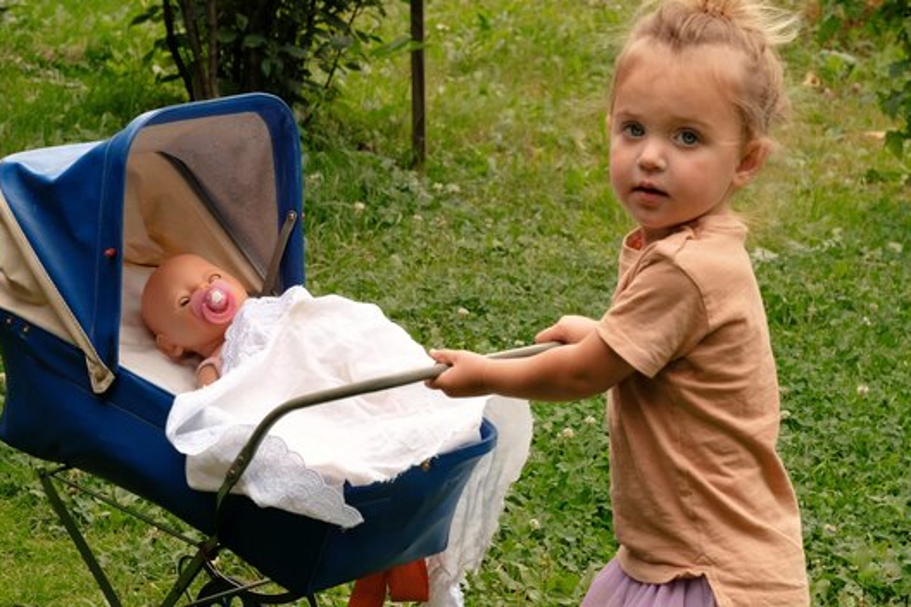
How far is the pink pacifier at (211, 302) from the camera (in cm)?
369.3
